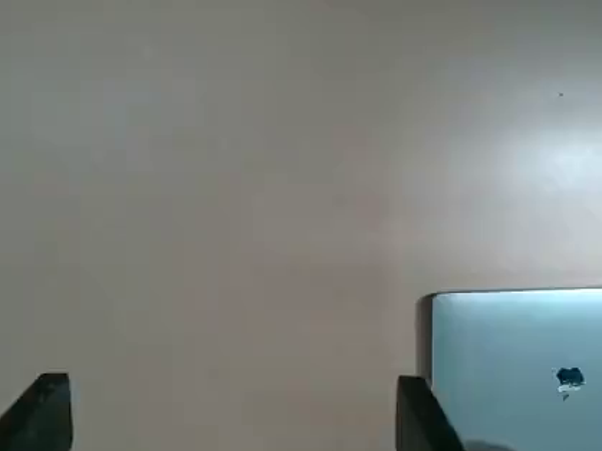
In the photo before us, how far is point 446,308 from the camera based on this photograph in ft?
2.02

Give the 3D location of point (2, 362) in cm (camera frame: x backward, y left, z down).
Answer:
(-60.9, 33.5, 15.4)

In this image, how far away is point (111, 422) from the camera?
24.57 inches

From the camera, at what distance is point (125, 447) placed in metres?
0.63

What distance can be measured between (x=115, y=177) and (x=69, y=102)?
3.67 inches

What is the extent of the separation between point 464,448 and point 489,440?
587 millimetres

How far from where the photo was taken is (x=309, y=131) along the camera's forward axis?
0.59m

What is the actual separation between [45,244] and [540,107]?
0.56 meters

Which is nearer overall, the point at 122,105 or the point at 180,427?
the point at 122,105

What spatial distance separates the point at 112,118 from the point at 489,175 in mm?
409

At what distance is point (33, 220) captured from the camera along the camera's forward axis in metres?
0.59

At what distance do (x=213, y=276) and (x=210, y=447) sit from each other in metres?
0.20

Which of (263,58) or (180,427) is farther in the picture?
(180,427)

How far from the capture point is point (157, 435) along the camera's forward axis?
62.9cm

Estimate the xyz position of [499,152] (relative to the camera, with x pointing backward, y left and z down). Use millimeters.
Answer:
(-608, -212, -78)

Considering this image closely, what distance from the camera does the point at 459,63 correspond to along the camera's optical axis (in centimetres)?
59.3

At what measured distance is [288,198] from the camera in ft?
1.98

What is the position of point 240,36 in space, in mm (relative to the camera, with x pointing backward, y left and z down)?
(-577, 64, -199)

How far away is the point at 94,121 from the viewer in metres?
0.58

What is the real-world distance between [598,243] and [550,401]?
0.18 m
